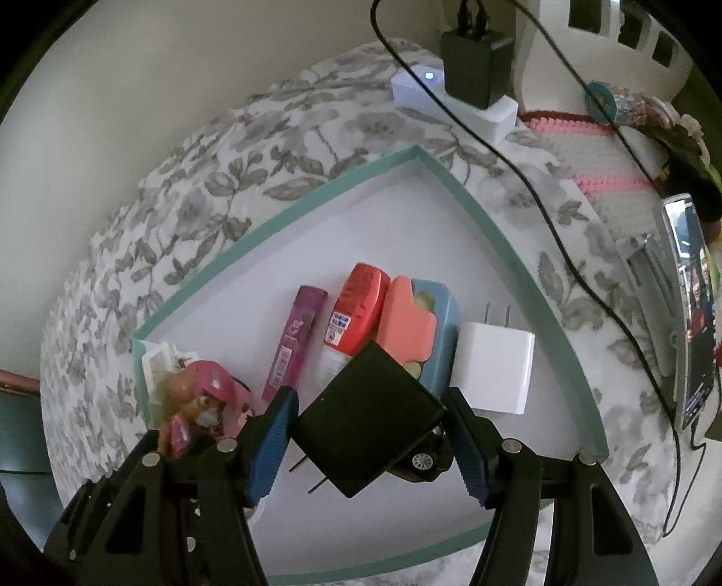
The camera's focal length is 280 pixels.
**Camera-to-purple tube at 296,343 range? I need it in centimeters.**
about 16.1 centimetres

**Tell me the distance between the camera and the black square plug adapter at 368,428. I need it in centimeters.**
about 9.5 centimetres

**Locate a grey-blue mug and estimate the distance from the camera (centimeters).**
There isn't a grey-blue mug in this view.

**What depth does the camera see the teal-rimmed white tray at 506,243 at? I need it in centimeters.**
about 13.1 centimetres

